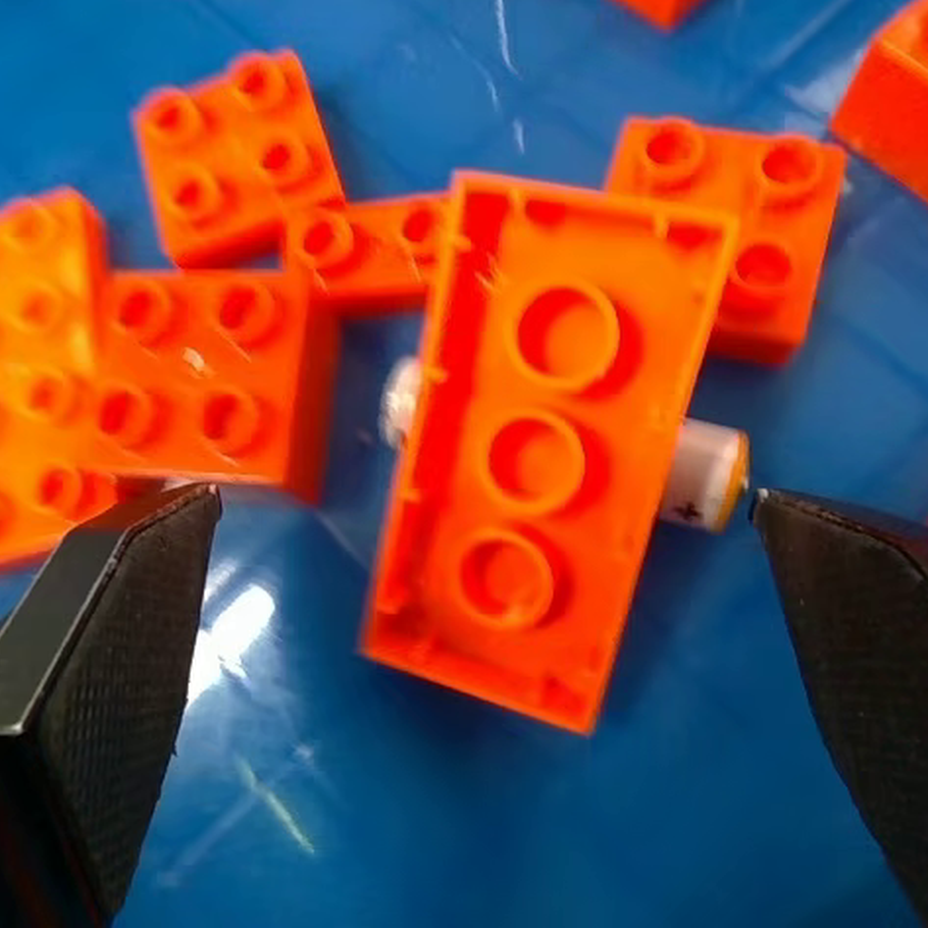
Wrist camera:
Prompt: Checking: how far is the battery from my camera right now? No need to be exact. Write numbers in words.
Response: Ten centimetres

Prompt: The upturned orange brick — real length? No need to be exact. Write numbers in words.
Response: Seven centimetres

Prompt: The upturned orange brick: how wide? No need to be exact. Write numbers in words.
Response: Three centimetres

